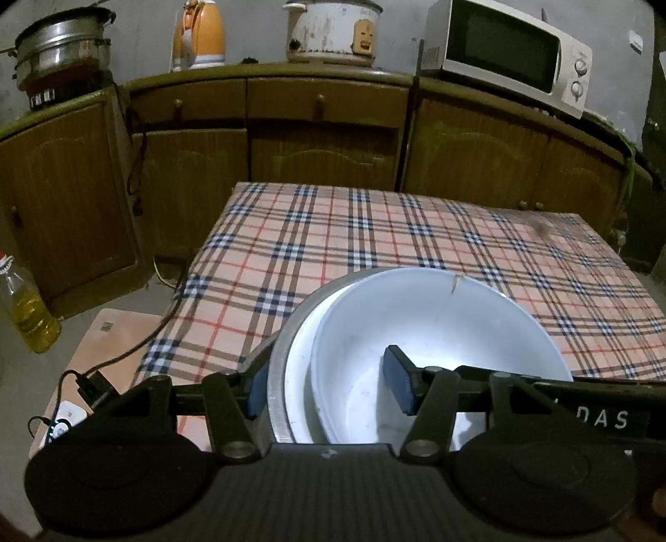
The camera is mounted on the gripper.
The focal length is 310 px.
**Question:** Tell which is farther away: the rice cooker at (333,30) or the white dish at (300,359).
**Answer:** The rice cooker.

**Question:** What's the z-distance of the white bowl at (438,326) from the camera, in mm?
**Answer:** 169mm.

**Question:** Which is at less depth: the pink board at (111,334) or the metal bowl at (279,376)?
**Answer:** The metal bowl.

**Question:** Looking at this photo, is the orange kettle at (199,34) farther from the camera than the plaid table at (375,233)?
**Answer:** Yes.

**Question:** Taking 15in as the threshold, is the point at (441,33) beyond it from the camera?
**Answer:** Yes.

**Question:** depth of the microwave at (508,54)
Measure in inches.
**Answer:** 22.6in.

